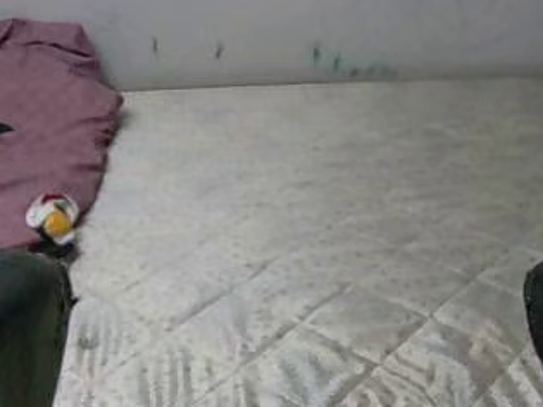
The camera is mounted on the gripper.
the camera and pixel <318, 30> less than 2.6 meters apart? yes
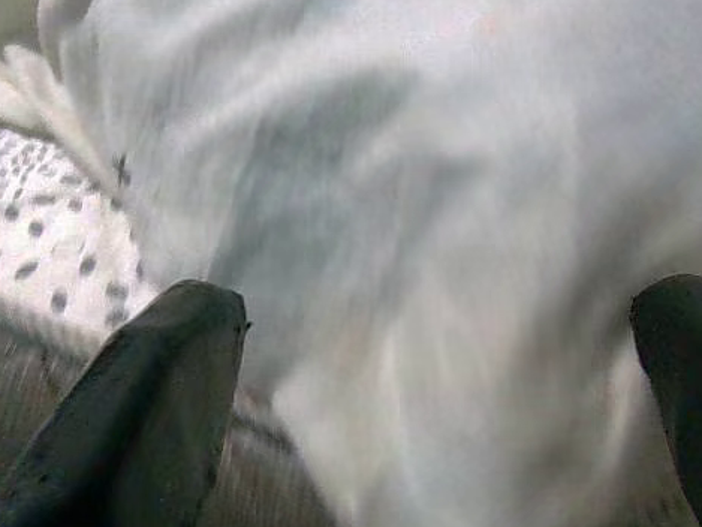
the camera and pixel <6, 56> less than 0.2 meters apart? no
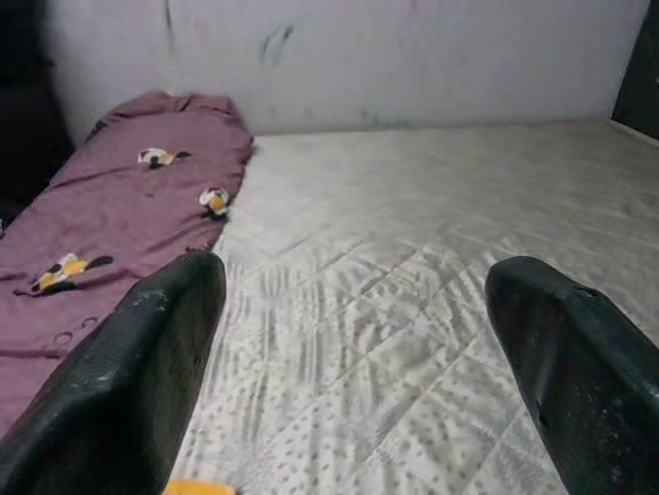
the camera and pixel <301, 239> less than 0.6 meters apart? no
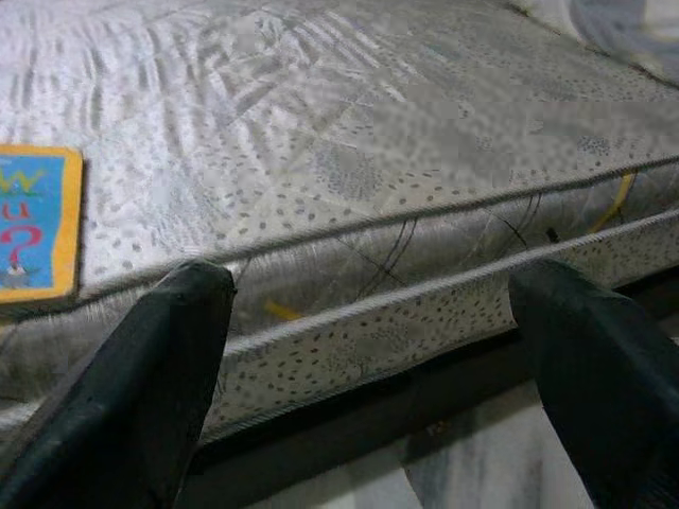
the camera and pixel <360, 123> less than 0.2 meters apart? no
